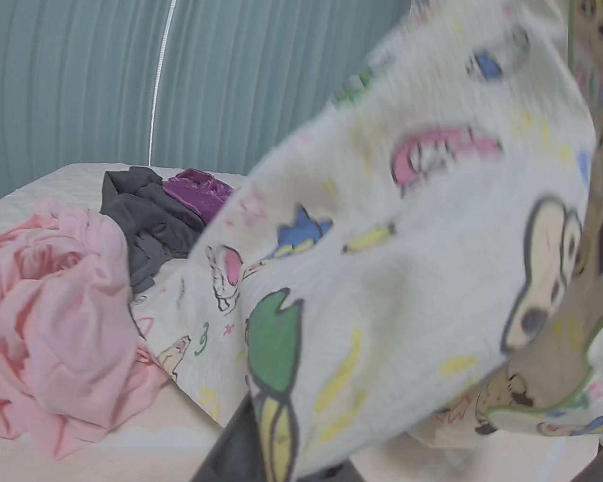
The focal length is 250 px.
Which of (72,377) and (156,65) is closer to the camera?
(72,377)

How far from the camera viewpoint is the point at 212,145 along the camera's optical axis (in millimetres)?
1328

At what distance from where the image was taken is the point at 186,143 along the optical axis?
4.112 feet

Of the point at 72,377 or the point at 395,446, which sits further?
the point at 395,446

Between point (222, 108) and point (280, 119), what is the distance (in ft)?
1.214

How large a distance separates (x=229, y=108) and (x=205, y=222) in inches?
48.64

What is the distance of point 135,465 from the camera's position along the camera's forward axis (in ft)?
0.287

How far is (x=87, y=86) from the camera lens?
860mm

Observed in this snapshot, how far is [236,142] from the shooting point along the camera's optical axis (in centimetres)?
138.6

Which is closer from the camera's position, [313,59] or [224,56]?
[224,56]

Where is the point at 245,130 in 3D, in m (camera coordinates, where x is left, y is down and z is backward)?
(0.325, -0.671, -1.385)

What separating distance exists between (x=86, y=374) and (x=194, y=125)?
1432 mm

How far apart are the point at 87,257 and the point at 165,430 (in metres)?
0.144

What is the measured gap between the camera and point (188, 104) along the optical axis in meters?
1.170

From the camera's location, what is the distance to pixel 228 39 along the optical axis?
1112 mm

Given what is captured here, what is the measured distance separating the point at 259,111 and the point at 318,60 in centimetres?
53.2

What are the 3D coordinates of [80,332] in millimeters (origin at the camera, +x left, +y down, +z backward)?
(131, 54, -106)

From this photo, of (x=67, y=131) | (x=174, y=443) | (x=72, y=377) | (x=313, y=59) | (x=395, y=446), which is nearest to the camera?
(x=72, y=377)

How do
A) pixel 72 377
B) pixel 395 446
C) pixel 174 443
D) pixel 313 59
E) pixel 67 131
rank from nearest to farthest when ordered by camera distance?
pixel 72 377 < pixel 174 443 < pixel 395 446 < pixel 67 131 < pixel 313 59

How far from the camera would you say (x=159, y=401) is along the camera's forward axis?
0.132m

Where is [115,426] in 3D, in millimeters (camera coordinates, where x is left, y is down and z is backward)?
(115, 117, -102)

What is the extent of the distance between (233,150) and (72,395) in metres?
1.485

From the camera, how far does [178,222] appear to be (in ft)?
1.045
